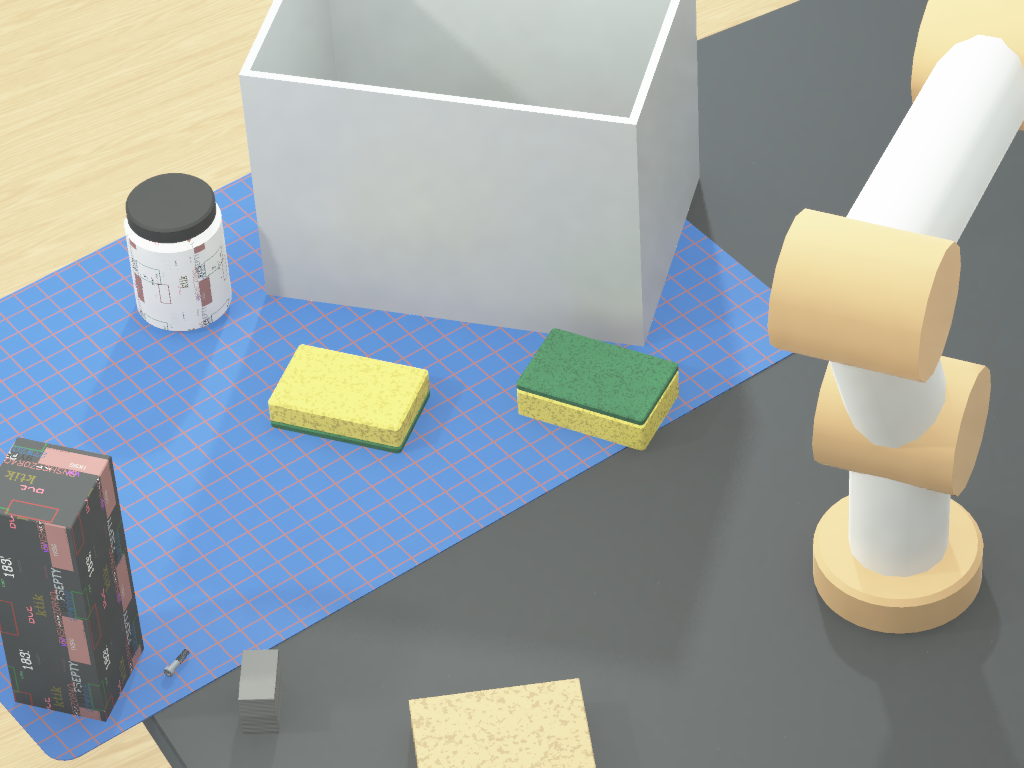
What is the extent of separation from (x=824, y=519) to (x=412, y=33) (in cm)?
55.8

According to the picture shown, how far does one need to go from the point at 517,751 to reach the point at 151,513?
37.7cm

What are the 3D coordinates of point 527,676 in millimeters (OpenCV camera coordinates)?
(11, 204, 2710)

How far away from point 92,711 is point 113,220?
1.50m

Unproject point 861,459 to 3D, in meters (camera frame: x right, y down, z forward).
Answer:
(0.237, 0.051, 2.630)

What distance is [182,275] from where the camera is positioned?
2933 millimetres

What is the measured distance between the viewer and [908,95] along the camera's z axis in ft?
10.31

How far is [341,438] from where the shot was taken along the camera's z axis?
2881 mm

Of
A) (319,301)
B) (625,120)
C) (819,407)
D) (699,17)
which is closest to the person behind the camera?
(819,407)

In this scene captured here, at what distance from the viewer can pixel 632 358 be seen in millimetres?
2887

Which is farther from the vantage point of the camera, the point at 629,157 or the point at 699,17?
the point at 699,17

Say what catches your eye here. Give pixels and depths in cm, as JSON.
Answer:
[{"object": "box", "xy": [65, 580], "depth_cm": 260.1}, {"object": "sponge", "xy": [349, 398], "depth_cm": 288.0}]

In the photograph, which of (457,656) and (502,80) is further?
(502,80)

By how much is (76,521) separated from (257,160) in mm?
439

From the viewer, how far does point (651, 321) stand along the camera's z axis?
2961 millimetres

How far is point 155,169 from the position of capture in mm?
4185

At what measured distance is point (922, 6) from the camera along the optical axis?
10.582 feet

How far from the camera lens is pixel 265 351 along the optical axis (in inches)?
116.54
